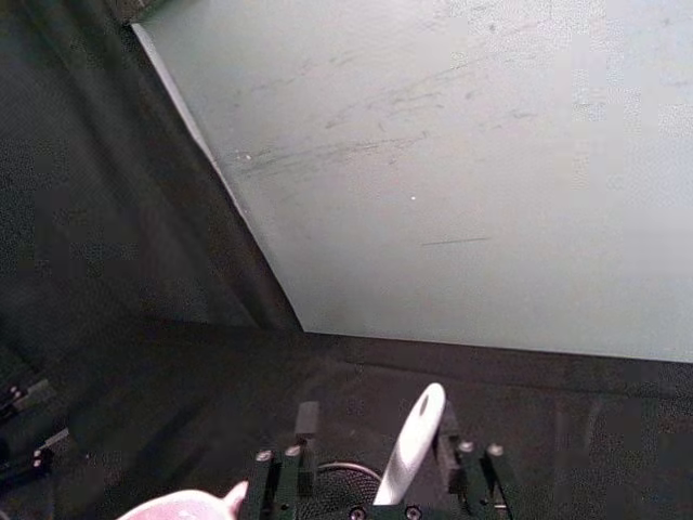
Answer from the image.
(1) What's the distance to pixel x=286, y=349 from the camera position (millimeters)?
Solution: 547
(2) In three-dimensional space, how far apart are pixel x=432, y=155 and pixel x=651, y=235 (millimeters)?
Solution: 323
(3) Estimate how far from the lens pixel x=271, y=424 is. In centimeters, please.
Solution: 44.2
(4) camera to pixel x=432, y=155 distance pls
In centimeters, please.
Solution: 66.6
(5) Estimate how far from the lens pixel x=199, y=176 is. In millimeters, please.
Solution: 886
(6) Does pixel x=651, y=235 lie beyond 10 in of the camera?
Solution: Yes
